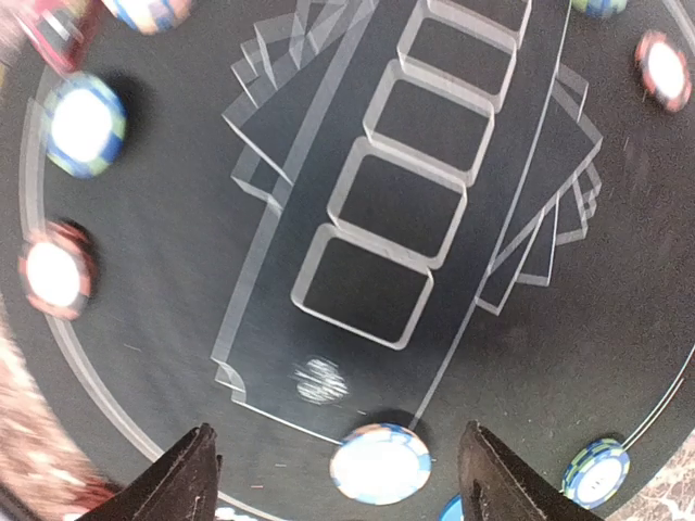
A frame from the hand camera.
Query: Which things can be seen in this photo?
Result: A dark surface with white card outlines and round chip designs, two dark gripper fingers, and part of a mottled surface beyond the edge.
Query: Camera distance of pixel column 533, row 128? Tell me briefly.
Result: I'd say 13.6 cm.
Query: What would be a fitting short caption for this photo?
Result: Poker chip designs on a dark surface
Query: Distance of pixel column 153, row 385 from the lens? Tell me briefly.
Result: Somewhere near 15.0 cm.
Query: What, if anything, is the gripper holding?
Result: The gripper isn't holding anything.
